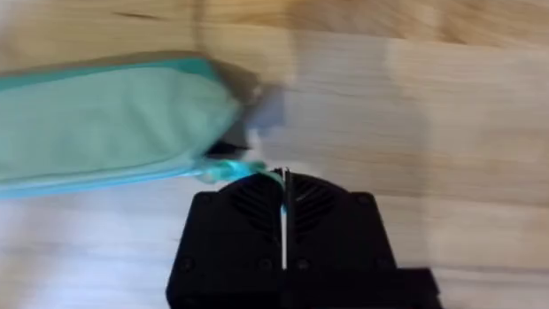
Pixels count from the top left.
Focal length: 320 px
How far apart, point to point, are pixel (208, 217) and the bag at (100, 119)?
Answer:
roughly 102 millimetres
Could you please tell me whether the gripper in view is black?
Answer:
Yes, it is.
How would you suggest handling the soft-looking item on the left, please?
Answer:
Please grip it gently and lift slowly.
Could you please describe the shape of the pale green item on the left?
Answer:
Elongated, with a rounded end
